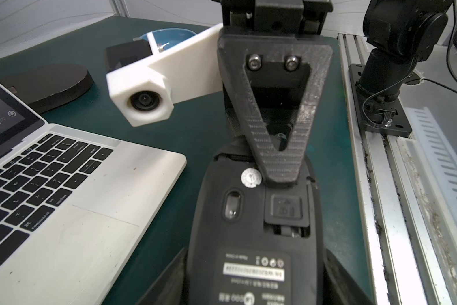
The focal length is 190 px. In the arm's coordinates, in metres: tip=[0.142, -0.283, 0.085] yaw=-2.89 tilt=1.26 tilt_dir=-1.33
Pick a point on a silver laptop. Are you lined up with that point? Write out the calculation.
Silver laptop: at (77, 188)
Spot straight below the gripper: (256, 260)
Offset right in the image ≈ -0.181 m
Offset up in the image ≈ 0.083 m
Image right, in the arm's axes = (cos(yaw), sin(yaw)) = (cos(-2.89), sin(-2.89)) = (-0.969, -0.249)
Image up, in the arm's axes = (-sin(yaw), cos(yaw)) = (0.249, -0.969)
Move = offset right × image right + offset up × image up = -0.181 × (-0.969, -0.249) + 0.083 × (0.249, -0.969) = (0.196, -0.035) m
Goal = tip + move = (0.142, -0.283) + (0.196, -0.035) = (0.338, -0.318) m
Distance to move = √(0.196² + (-0.035)²) = 0.199 m
Lined up (within 0.02 m)? 0.199 ≥ 0.02, so no
